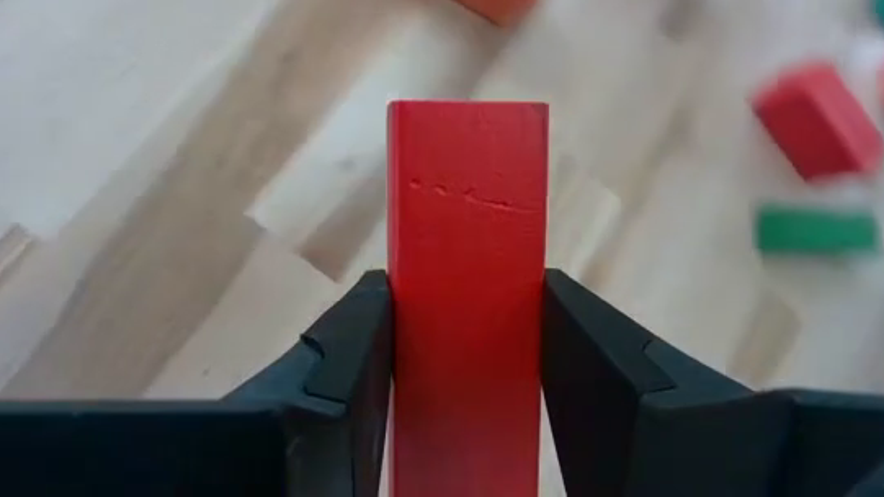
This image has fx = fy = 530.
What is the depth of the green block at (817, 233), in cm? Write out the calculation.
Actual size ≈ 2.4 cm
Edges: (817, 208), (817, 254)
Size in the image = 254 - 208 = 46 px
Distance = focal length * actual size / size in the image = 530 * 2.4 / 46 = 27.7 cm
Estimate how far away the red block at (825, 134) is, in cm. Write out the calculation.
Actual size ≈ 6.3 cm
Edges: (783, 75), (853, 172)
Size in the image = sqrt((853 - 783)^2 + (172 - 75)^2) = 120 px
Distance = focal length * actual size / size in the image = 530 * 6.3 / 120 = 27.8 cm
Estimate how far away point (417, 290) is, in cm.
9.6
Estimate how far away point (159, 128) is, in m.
0.193
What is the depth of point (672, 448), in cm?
5.8
